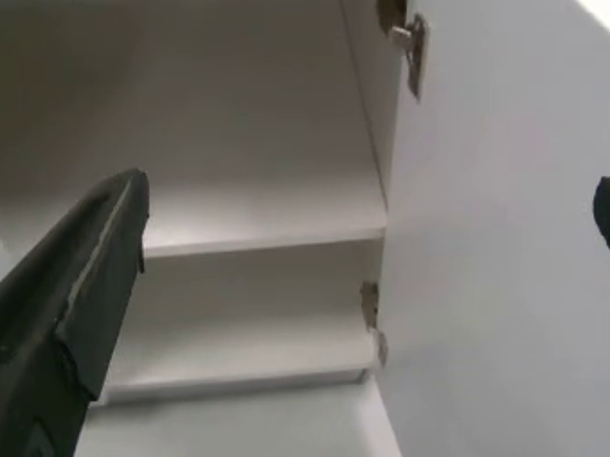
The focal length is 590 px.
How far from the camera would you say point (251, 177) is? Spell it out. -> Sixty-three centimetres
Is point (24, 434) nearer the camera than point (229, 177), or is it the reverse? -> Point (24, 434)
How far do you reckon point (188, 308) is from point (24, 434)? Spell it out. -> Seventy-seven centimetres
Is point (344, 443) nearer than 100 centimetres to the camera or not? True or false? -> True
Camera distance of point (188, 308)? Spell it out. -> Eighty-three centimetres
What is the depth value of point (454, 179)? Spell it out. -> Thirty-eight centimetres
What is the distance between the camera and point (531, 454)? Spell it out. -> Thirty-five centimetres
